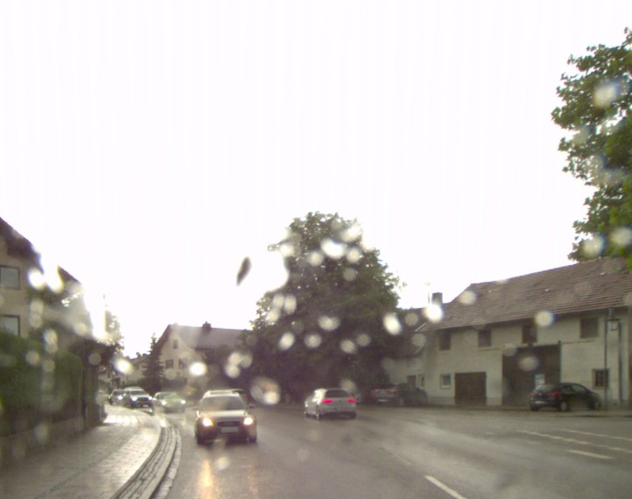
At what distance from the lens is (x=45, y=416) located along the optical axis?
12.9 meters

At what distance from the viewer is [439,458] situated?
11.5 metres

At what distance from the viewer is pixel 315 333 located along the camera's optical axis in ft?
130

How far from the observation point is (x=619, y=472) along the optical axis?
9151 mm

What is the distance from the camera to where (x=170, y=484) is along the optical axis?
8.93 metres

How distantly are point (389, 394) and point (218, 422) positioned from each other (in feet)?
73.4

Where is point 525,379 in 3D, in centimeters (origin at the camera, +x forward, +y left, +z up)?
(3351, -1240, -781)

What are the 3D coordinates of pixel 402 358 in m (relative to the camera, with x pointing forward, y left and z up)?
(41.68, -6.40, -8.20)

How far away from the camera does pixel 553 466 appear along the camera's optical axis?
33.5ft

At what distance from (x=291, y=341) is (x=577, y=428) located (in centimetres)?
2600

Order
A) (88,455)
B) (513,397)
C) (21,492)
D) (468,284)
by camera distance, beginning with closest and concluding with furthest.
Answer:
(21,492)
(88,455)
(513,397)
(468,284)

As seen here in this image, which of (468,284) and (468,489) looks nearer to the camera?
(468,489)

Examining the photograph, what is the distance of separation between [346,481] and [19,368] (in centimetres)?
735

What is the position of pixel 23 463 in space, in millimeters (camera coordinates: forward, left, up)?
(10014, 6058, -4271)

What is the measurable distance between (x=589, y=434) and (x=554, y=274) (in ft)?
78.6

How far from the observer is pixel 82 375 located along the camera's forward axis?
17244 mm

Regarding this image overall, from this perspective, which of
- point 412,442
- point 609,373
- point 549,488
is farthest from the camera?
point 609,373

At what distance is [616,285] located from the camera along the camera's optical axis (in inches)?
1268

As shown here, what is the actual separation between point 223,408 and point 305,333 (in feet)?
73.1

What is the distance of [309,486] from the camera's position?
8484 millimetres

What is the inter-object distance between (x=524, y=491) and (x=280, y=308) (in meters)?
34.7

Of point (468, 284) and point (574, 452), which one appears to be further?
point (468, 284)

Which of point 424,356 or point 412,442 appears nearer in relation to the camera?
point 412,442
